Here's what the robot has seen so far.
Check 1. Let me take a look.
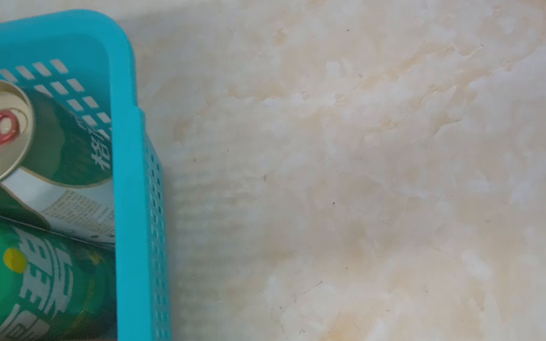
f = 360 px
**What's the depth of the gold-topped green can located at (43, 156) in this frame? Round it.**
0.20m.

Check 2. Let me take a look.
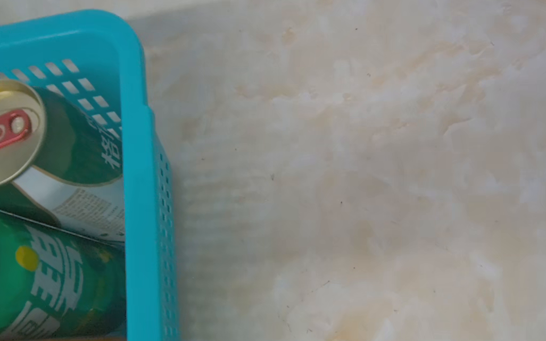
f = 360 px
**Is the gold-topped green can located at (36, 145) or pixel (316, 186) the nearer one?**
The gold-topped green can located at (36, 145).

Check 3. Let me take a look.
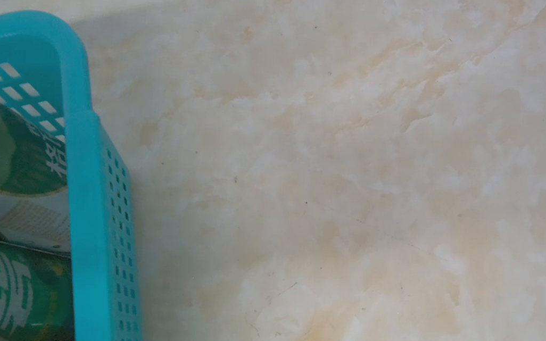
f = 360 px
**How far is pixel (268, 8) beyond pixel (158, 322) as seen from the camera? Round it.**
0.08m.

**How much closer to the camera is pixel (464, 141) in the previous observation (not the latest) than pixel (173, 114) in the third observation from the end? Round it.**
0.06m.

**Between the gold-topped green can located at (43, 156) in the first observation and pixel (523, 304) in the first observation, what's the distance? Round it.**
0.30m.

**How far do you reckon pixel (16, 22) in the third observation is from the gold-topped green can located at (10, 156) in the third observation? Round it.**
0.07m.

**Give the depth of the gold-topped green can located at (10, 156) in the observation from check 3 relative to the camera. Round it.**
0.20m.

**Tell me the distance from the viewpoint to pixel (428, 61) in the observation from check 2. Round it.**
0.29m.

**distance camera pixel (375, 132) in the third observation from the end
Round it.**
0.28m.

